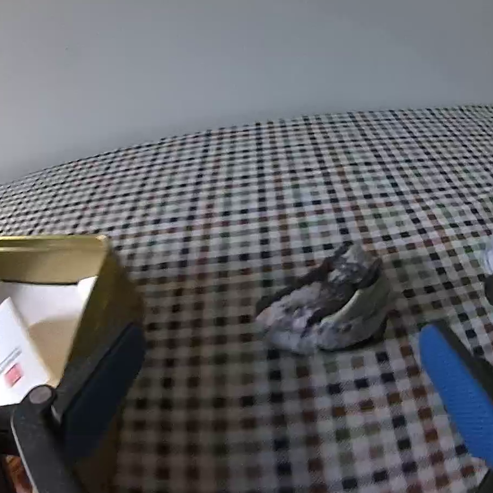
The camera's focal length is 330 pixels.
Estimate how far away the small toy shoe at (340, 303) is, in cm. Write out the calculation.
True size ≈ 6.3 cm
Edge pixels: (275, 347), (384, 275)
Size in pixels = √((384 - 275)² + (347 - 275)²) = 131 px
Distance from the camera = focal length · true size / size in pixels = 330 · 6.3 / 131 = 15.9 cm
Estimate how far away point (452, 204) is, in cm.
24.0
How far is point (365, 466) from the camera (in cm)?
11.4
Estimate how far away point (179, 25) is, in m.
0.29
